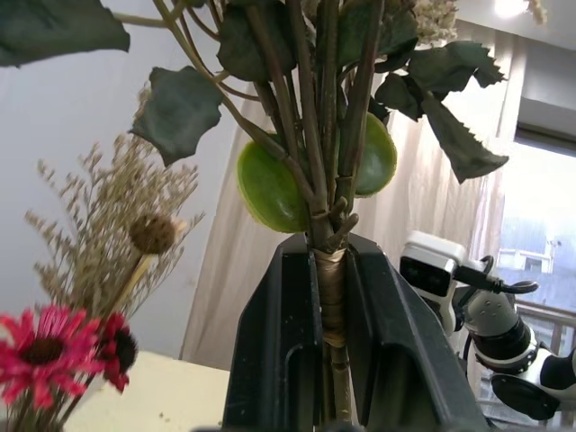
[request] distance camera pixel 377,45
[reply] That's 0.081 m.
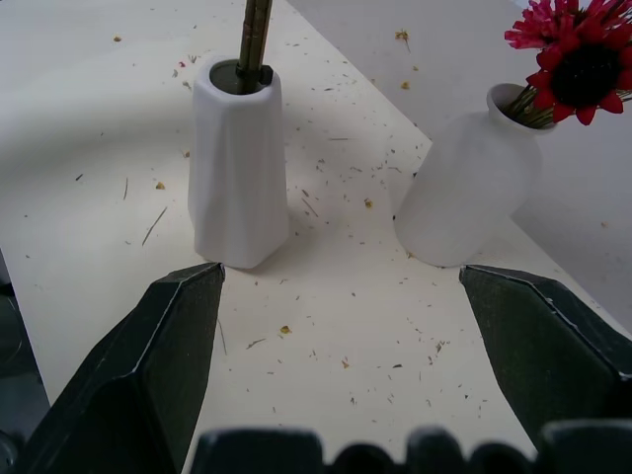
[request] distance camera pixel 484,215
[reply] That's 0.271 m.
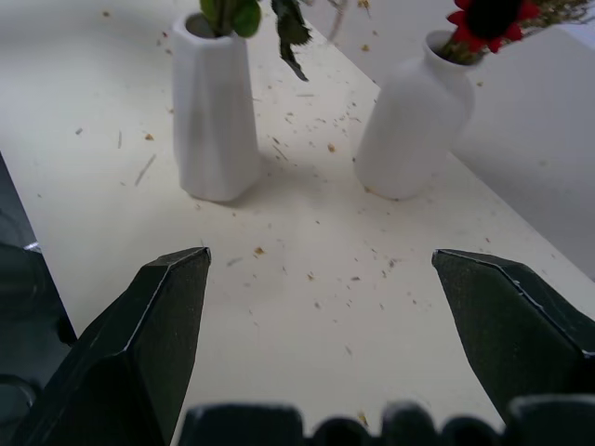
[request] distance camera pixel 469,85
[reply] That's 0.278 m.
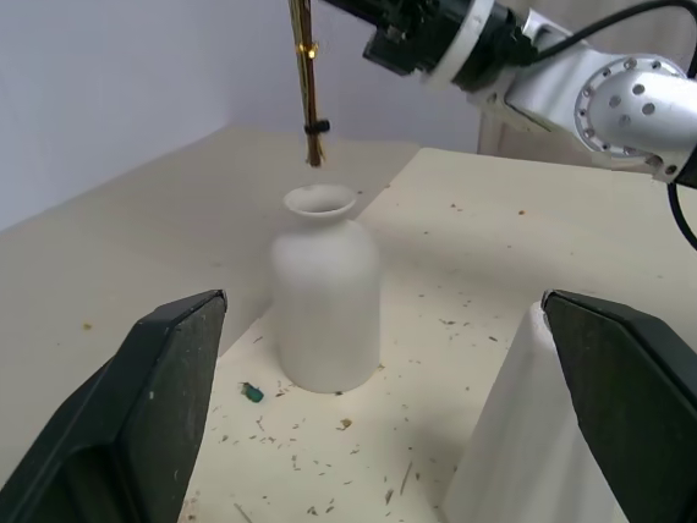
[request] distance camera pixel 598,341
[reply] That's 0.083 m.
